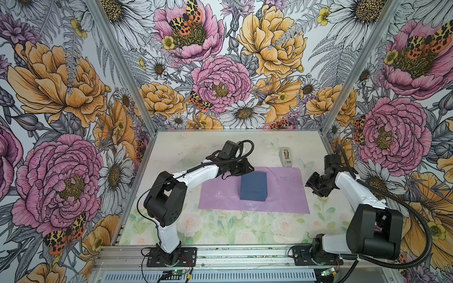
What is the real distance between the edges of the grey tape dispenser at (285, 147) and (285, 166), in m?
0.119
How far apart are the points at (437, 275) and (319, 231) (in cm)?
36.4
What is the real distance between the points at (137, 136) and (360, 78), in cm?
129.8
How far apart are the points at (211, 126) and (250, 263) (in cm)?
85.1
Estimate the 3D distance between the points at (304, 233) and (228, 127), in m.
0.785
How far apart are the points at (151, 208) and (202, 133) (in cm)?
77.9
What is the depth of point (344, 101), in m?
1.069
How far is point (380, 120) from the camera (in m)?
0.816
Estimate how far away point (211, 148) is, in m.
1.148
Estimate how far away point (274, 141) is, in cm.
120.1
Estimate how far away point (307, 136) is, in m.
1.242
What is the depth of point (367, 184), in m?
0.889
